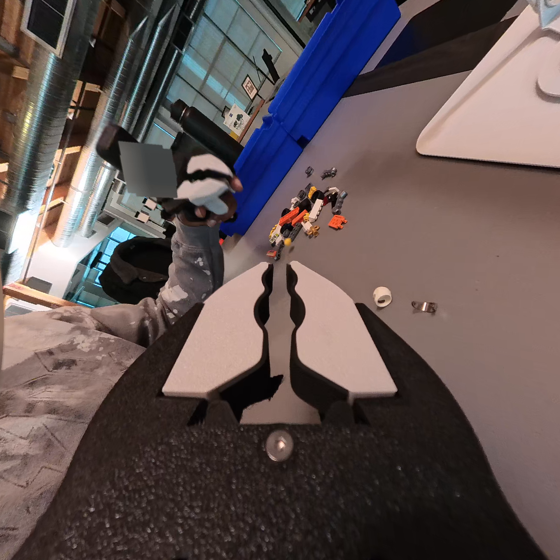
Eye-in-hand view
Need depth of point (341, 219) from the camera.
29 centimeters
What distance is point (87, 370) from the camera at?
32 centimeters
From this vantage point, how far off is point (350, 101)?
46 centimeters
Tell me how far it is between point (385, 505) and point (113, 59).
649 centimeters
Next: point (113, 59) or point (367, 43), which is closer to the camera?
point (367, 43)
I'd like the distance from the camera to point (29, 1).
220 centimeters
